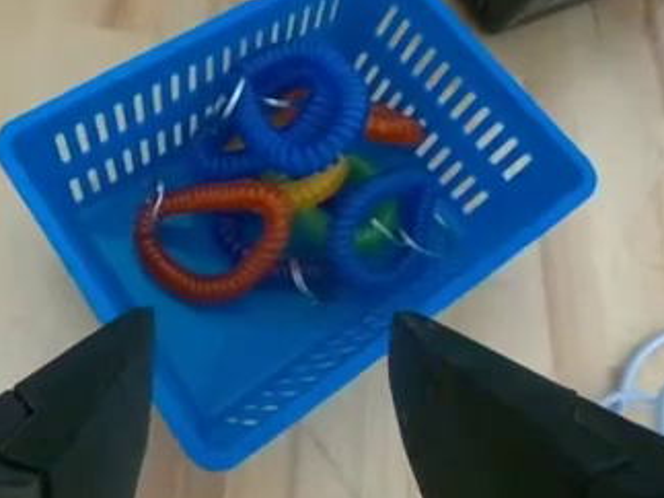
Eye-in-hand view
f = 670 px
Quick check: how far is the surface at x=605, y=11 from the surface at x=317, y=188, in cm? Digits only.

19.5

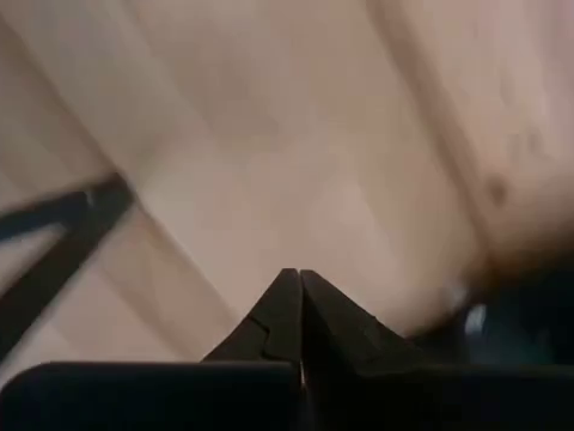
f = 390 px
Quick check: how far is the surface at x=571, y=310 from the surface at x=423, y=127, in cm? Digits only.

11.3

